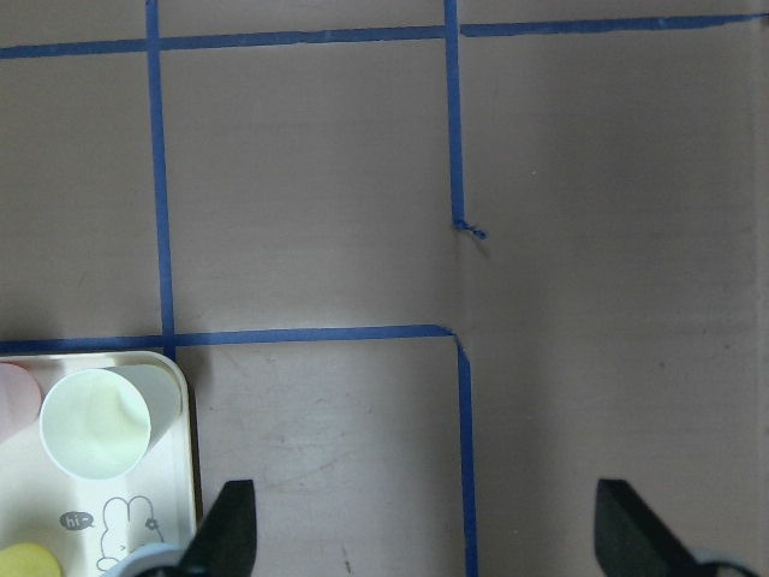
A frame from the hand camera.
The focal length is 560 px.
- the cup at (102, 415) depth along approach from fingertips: 27.9 centimeters.
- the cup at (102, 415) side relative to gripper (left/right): Left.
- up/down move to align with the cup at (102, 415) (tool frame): Down by 7.5 centimeters.
